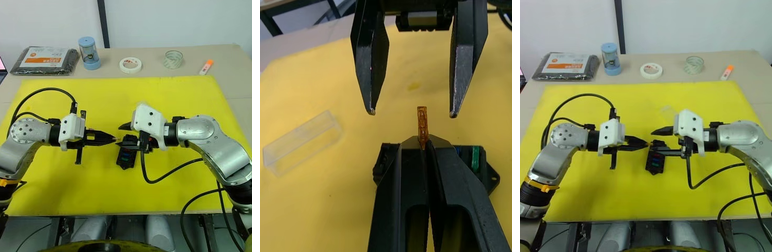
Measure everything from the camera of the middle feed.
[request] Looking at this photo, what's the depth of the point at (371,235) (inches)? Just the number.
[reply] 2.2
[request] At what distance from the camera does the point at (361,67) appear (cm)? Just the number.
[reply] 11.4
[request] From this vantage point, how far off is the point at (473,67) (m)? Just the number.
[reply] 0.100
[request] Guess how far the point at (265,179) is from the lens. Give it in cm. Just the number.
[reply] 25.6
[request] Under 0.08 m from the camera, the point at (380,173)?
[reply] No
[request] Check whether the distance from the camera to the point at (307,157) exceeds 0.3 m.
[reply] No
